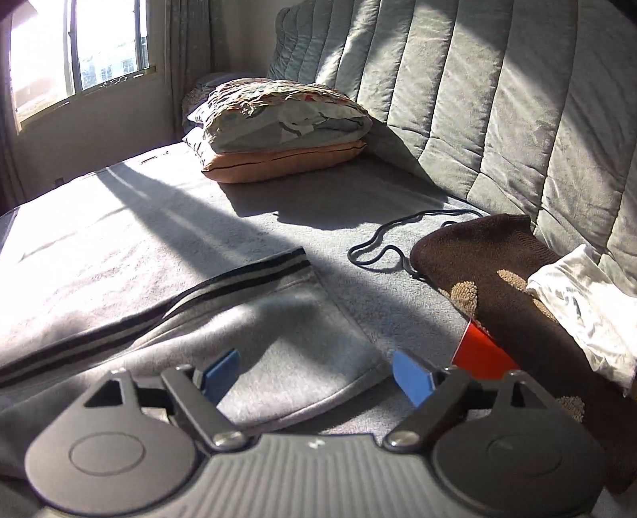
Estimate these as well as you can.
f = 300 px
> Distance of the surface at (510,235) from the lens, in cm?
~38.5 centimeters.
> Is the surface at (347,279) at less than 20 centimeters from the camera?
No.
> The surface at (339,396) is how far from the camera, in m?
~0.246 meters.
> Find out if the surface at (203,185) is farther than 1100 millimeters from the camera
No.
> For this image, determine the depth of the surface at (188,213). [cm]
~58.2 centimeters.
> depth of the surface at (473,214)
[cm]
~48.9 centimeters.
